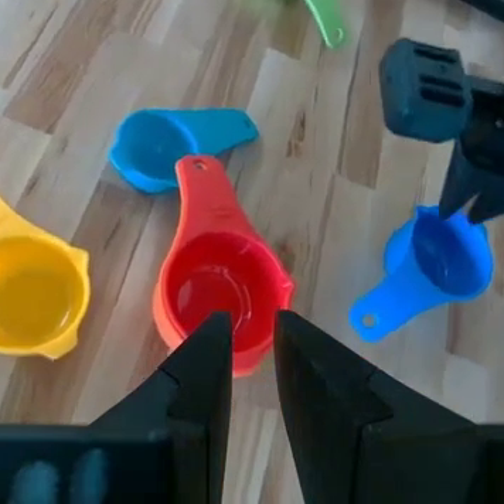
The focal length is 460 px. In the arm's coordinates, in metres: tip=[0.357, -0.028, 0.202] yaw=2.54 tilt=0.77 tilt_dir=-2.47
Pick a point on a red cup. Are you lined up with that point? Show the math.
Red cup: pixel (220, 289)
Going straight down, the gripper lands at: (141, 399)
Offset right in the picture ≈ 0.048 m
Offset up in the picture ≈ 0.073 m
Picture right, in the arm's axes = (cos(yaw), sin(yaw)) = (cos(2.54), sin(2.54)) = (-0.824, 0.566)
Picture up, in the arm's axes = (-sin(yaw), cos(yaw)) = (-0.566, -0.824)
Move = offset right × picture right + offset up × picture up = 0.048 × (-0.824, 0.566) + 0.073 × (-0.566, -0.824) = (-0.081, -0.033) m
Goal = tip + move = (0.357, -0.028) + (-0.081, -0.033) = (0.276, -0.061) m
Length of the move = √((-0.081)² + (-0.033)²) = 0.087 m
Lined up (within 0.02 m)? 0.087 ≥ 0.02, so no
